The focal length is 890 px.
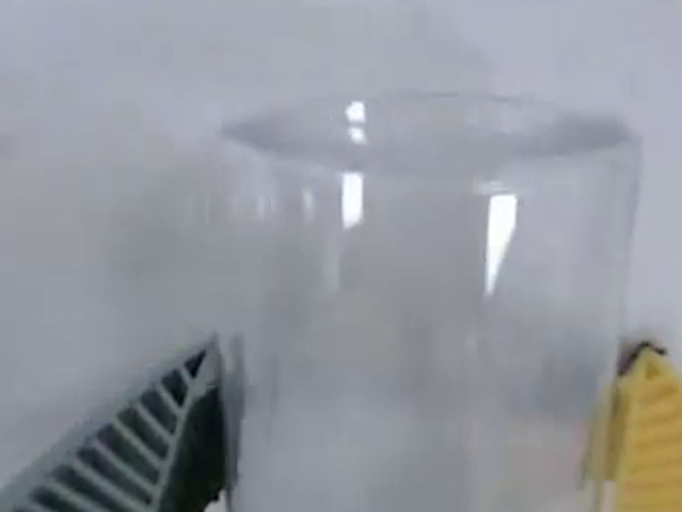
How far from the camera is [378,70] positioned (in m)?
0.141

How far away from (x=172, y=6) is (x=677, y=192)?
86 millimetres

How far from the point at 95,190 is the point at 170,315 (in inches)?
0.97

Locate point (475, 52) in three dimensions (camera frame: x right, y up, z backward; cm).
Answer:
(2.1, 3.2, -14.0)

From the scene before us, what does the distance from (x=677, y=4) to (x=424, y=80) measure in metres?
0.040

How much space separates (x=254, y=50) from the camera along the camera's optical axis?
0.456 feet

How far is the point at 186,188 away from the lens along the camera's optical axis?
14.5 centimetres

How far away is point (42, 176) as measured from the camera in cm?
14.3

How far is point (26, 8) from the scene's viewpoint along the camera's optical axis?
0.136 metres

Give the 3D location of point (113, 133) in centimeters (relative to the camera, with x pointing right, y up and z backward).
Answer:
(-3.7, 2.0, -14.2)

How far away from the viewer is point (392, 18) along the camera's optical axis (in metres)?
0.138

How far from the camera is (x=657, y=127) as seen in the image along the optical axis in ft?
0.474

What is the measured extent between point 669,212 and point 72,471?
0.102m

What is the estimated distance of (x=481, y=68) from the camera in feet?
0.462
